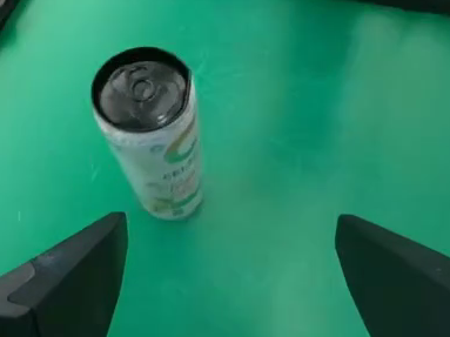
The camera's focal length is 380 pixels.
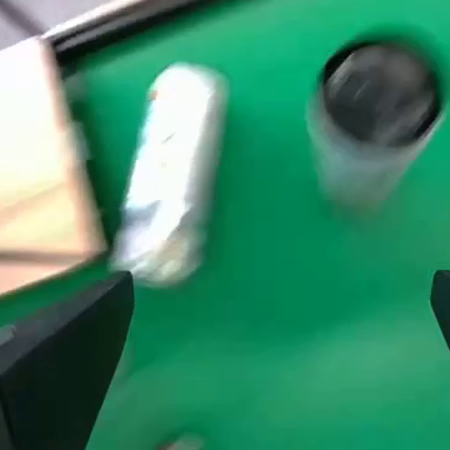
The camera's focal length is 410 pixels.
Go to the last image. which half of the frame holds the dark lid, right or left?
Right
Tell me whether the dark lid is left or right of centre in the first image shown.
Left
